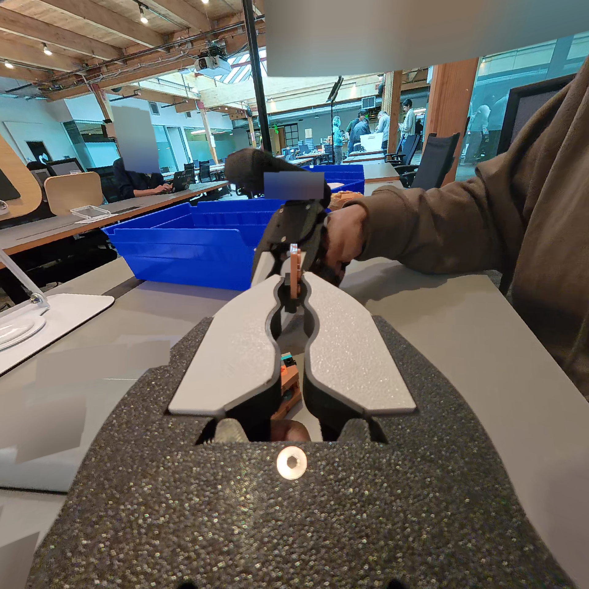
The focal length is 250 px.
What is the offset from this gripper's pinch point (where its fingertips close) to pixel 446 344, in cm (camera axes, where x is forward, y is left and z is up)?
(10.5, -15.4, -6.0)

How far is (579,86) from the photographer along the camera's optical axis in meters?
0.231

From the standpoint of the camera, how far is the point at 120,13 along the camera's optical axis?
13.896ft

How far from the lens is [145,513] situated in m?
0.043

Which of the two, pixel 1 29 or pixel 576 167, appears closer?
pixel 576 167

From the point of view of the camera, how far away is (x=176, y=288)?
16.86 inches

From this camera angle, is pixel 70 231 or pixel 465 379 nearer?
pixel 465 379

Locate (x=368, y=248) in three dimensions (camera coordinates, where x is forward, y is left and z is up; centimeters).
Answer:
(32.2, -9.6, 5.9)

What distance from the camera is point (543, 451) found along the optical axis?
0.526ft

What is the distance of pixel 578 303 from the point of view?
0.210 meters

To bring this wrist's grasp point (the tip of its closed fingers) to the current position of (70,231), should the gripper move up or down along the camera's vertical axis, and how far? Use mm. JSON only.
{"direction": "up", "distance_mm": 356}

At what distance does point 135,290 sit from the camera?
0.440 m

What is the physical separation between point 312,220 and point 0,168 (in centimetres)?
48.3

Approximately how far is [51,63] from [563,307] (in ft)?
26.680

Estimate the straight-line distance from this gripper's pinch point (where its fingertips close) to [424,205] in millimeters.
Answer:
267

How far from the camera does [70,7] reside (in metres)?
3.655

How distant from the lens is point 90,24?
4314 mm

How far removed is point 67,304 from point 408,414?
537 mm

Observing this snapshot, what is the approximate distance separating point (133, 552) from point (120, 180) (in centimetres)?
335.4

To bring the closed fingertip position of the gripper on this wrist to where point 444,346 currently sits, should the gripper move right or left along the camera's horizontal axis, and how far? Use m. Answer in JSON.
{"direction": "right", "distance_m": 0.151}

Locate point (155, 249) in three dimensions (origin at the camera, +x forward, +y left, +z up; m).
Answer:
(0.406, 0.228, 0.073)

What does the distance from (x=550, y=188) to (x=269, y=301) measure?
0.322 m

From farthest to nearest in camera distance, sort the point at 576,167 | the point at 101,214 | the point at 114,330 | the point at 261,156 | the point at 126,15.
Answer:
the point at 126,15, the point at 101,214, the point at 114,330, the point at 576,167, the point at 261,156

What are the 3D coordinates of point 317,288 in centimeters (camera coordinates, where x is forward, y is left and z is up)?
(11.2, -1.1, 0.3)

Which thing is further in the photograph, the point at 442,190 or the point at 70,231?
the point at 70,231

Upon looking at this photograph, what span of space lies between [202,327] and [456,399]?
0.270 feet

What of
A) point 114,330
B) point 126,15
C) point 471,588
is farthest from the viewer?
point 126,15
